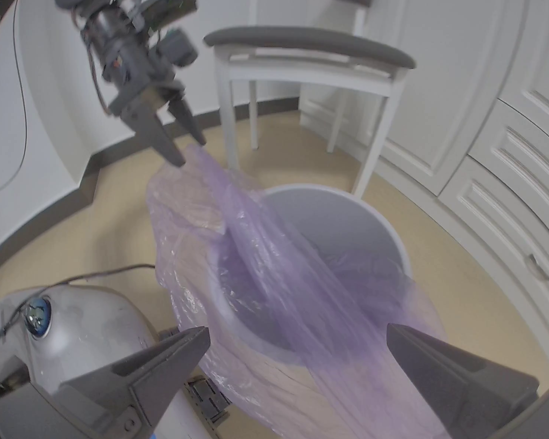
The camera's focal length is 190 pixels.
Find the real distance, not the image one, between point (x=418, y=93) and point (x=438, y=185).
299 mm
How far is point (x=346, y=106) away from point (x=425, y=146)?
361 mm
What's the z-distance of point (x=438, y=185) from the camera?
494 mm
Estimate, in the real 3D scene, the distance from point (x=156, y=301) to point (x=449, y=188).
868 mm
I need the depth offset of point (x=346, y=106) relative to point (x=449, y=188), please.
237 mm
farther from camera: point (x=425, y=146) or point (x=141, y=329)?
Point (x=425, y=146)
Which one is closer up, point (x=418, y=93) or point (x=156, y=301)?
Point (x=156, y=301)
